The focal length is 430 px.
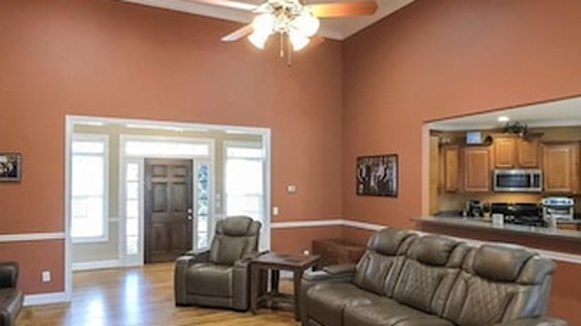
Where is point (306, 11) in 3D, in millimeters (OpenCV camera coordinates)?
(114, -1101, 3252)

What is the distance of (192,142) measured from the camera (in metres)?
8.12

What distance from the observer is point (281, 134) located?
21.7 ft

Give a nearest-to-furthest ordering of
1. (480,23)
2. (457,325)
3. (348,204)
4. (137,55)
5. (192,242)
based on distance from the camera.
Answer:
(457,325) → (480,23) → (137,55) → (348,204) → (192,242)

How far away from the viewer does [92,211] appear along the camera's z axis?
7.49 m

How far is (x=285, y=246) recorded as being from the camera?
6561mm

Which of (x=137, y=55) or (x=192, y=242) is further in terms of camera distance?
(x=192, y=242)

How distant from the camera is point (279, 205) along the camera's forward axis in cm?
654

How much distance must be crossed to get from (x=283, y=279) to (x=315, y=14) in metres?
4.29

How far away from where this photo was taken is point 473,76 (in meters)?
4.78

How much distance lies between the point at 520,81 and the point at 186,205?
5.98m

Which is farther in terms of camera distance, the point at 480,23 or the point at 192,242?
the point at 192,242

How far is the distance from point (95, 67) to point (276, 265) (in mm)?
3371

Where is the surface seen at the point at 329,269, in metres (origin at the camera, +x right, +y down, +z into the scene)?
(0.40, 1.12, 4.37)

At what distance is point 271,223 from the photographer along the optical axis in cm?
646

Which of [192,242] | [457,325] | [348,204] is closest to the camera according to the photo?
[457,325]

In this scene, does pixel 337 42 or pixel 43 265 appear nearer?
pixel 43 265

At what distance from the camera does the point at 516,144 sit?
6.42 metres

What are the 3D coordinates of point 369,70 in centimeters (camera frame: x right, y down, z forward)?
(116, -133, 644)

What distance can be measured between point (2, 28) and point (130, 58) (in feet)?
4.63

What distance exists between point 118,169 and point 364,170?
4.33 meters

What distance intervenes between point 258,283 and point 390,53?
3563mm

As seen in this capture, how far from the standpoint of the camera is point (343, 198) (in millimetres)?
7037
